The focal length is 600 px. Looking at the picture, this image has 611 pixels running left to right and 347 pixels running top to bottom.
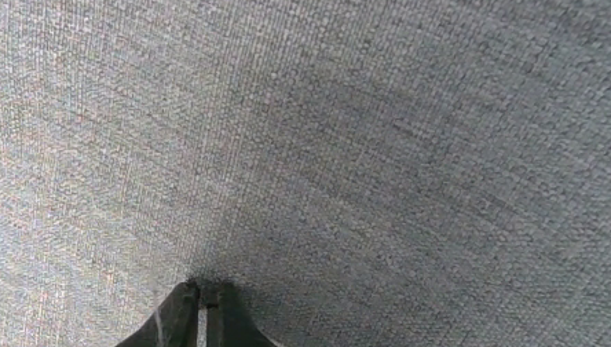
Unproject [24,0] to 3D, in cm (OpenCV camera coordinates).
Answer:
(-6.4, -3.9, 13.1)

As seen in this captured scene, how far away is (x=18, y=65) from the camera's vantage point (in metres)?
0.14

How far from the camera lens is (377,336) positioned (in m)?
0.13

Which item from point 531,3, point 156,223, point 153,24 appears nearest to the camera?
point 531,3

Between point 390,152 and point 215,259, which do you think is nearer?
point 390,152

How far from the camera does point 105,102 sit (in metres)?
0.13

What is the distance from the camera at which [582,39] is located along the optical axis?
0.10 metres

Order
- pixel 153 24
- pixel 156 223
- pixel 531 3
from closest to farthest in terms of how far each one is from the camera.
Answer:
pixel 531 3 → pixel 153 24 → pixel 156 223

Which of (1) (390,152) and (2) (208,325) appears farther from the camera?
(2) (208,325)

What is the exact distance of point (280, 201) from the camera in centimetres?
12.7

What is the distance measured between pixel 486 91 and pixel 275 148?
0.04 metres

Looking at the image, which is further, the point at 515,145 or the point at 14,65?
the point at 14,65

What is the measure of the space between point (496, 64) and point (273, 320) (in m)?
0.08

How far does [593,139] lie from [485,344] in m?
0.05

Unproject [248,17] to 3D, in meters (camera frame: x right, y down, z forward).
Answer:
(-0.011, -0.029, 0.114)

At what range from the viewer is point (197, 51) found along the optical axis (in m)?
0.12

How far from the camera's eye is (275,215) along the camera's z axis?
129 mm

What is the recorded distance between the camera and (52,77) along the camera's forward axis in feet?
0.45

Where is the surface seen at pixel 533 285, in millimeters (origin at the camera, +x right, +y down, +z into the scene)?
(41, 21, 114)

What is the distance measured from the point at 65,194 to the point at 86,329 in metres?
0.05

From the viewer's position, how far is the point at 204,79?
12.3 centimetres

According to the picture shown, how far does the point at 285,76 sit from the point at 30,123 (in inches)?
2.81

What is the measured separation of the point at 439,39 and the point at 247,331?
0.195ft
